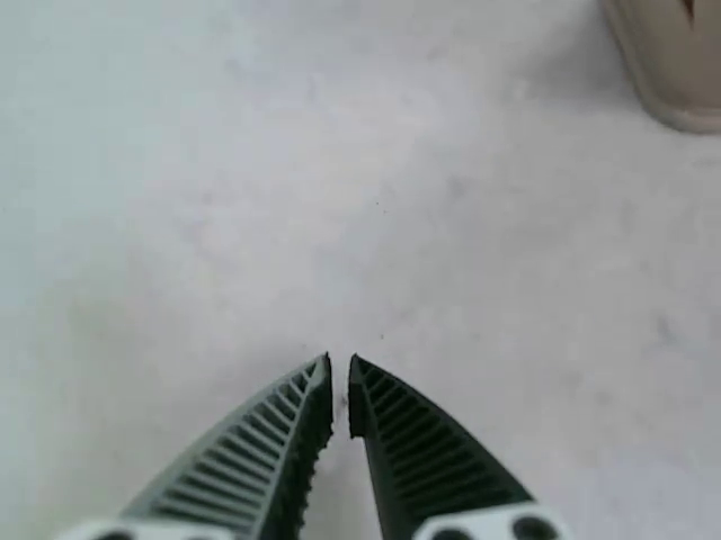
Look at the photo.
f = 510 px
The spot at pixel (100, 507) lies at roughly 15.8 cm from the camera.
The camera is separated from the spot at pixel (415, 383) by 14.9 cm.
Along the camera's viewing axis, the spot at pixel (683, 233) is 14.7 cm out.
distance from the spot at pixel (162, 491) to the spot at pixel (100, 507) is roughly 9.6 cm
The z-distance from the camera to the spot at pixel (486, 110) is 17.0 cm.
